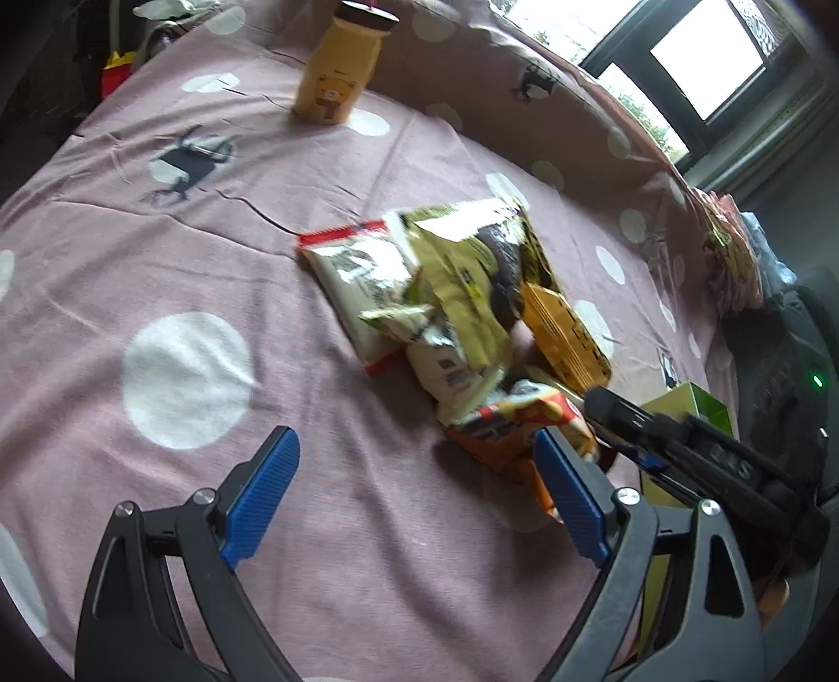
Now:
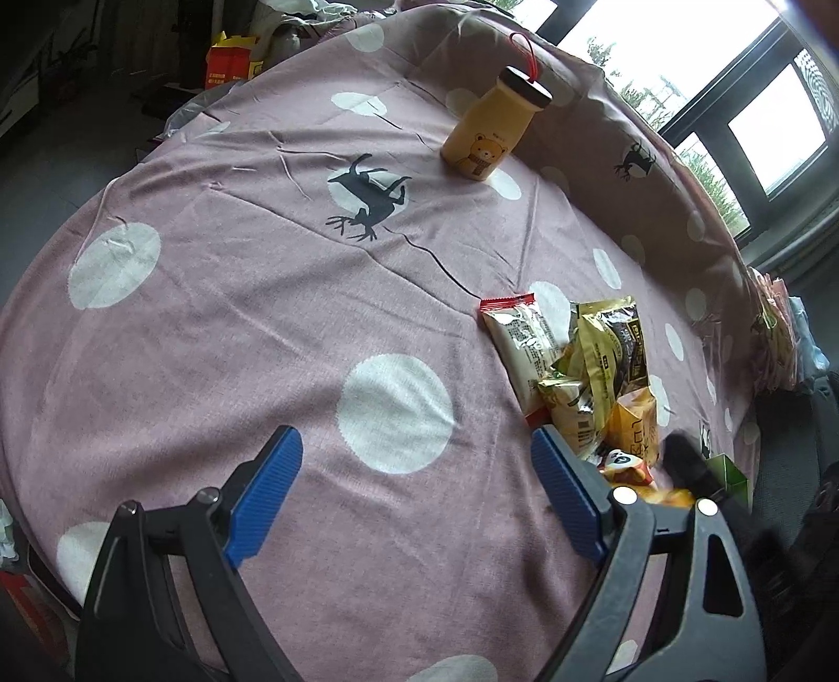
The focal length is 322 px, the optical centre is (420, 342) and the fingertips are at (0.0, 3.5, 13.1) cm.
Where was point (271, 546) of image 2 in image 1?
[77, 531]
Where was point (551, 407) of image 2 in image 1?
[404, 349]
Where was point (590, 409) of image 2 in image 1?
[449, 341]
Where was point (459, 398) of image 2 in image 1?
[259, 352]
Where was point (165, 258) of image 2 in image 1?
[16, 274]
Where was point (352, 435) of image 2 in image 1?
[135, 408]
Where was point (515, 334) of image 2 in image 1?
[343, 265]
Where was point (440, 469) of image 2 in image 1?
[237, 442]
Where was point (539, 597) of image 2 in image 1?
[424, 605]
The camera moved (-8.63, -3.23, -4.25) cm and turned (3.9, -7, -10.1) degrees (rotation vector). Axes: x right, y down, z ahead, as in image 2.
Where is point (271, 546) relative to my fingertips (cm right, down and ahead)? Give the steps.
Match in image 1: (77, 531)
Lens distortion: too large to triangulate
Depth by eye: about 11.3 cm
Right of the camera: about -6.8 cm
Down from the camera: about 9.3 cm
Offset = (right, down, depth) - fingertips = (-6.8, 9.3, 11.3) - (0.0, 3.5, 13.1) = (-6.8, 5.8, -1.8) cm
Would the fingertips close on that exact spot? no
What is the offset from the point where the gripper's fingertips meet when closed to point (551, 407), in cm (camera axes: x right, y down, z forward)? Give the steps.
Match in image 1: (404, 349)
Lens distortion: too large to triangulate
Depth by eye: about 21.9 cm
Right of the camera: about 9.6 cm
Down from the camera: about 4.8 cm
Offset = (right, down, depth) - fingertips = (9.6, 4.8, 21.9) - (0.0, 3.5, 13.1) = (9.6, 1.3, 8.8) cm
Would the fingertips close on that exact spot? no
